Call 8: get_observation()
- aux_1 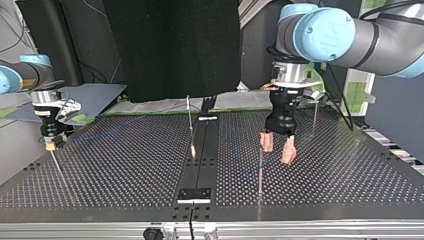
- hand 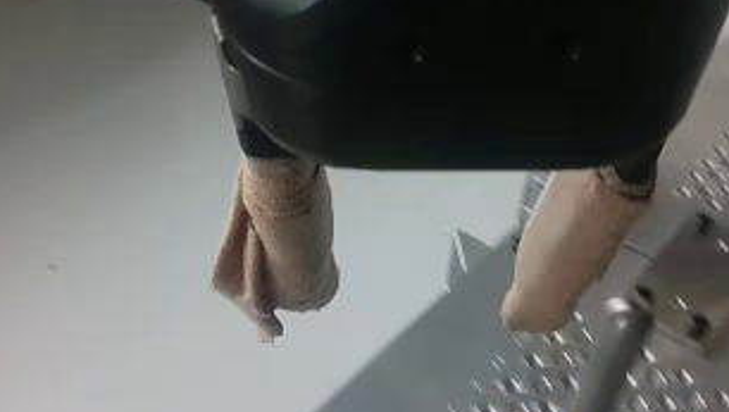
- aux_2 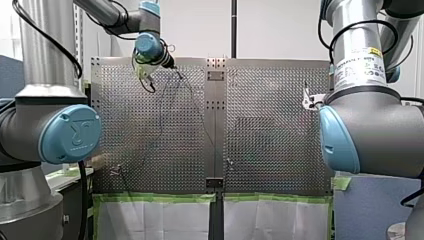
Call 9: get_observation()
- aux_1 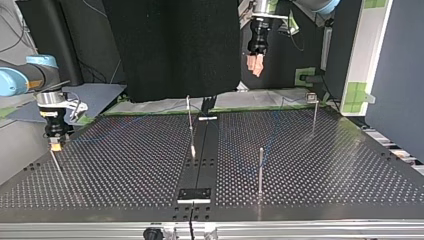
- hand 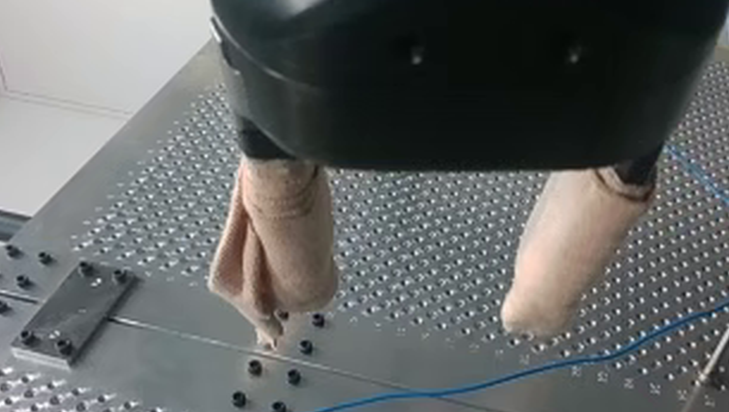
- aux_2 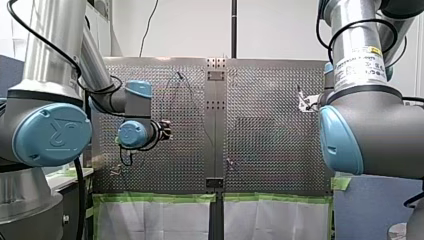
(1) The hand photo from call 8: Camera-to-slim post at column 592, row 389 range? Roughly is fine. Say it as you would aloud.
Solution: nineteen centimetres
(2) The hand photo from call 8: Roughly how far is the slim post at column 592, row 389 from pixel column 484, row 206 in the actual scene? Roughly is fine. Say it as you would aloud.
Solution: one hundred twenty-five centimetres
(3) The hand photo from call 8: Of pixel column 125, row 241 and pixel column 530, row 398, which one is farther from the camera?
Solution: pixel column 125, row 241
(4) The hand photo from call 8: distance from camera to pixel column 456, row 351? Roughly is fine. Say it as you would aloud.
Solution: thirty-six centimetres
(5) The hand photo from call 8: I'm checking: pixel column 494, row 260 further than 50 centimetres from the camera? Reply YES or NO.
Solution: NO
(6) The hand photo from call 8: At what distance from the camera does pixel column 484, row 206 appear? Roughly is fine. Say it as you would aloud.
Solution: one hundred forty-three centimetres
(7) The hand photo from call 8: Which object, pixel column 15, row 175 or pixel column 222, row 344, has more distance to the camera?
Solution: pixel column 15, row 175
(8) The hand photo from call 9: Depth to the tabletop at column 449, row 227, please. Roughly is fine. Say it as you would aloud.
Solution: sixty-nine centimetres
